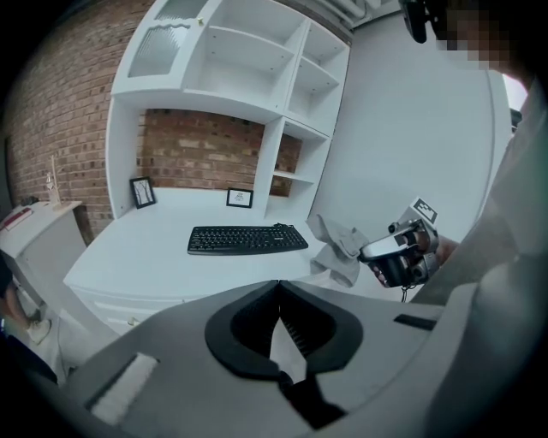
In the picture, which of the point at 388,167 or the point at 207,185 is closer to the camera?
the point at 388,167

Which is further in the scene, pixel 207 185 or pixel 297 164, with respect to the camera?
pixel 297 164

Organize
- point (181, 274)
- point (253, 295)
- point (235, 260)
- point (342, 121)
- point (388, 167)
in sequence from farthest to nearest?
point (342, 121) → point (388, 167) → point (235, 260) → point (181, 274) → point (253, 295)

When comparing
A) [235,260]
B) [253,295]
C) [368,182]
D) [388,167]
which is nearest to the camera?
[253,295]

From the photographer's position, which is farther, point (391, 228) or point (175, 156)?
point (175, 156)

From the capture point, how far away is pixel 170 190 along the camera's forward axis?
1.969 feet

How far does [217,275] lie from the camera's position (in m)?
0.32

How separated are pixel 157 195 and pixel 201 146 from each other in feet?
1.25

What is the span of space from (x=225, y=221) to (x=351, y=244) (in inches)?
21.15

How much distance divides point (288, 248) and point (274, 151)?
420 mm

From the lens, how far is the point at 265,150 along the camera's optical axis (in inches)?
24.66

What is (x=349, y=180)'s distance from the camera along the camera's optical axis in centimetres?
76.9

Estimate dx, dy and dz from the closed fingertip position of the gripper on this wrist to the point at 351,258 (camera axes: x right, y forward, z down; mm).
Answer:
(113, 77, 14)

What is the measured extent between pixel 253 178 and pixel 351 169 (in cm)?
66.1

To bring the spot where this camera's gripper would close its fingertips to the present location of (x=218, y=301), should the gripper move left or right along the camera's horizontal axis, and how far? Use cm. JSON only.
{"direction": "left", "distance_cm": 4.3}

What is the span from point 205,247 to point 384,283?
1.540 ft

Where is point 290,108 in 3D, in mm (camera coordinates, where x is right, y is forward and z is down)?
(87, 647, -669)

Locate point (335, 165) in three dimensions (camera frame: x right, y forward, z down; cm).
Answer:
(42.6, 85.4, -37.9)

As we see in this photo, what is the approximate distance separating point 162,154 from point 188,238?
57.2cm

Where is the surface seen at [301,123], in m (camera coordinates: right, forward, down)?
(0.116, 0.511, -0.433)

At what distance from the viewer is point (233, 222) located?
1.943 ft

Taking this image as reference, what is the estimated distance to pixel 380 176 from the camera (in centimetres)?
59.7

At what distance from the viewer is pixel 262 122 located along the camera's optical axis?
2.051 ft

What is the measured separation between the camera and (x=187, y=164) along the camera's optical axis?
646mm

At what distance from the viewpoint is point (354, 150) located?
71.3 cm

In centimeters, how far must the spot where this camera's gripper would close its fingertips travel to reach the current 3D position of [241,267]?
29.5

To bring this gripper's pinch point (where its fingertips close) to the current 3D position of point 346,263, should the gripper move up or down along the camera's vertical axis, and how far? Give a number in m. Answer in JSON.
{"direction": "down", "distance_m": 0.024}
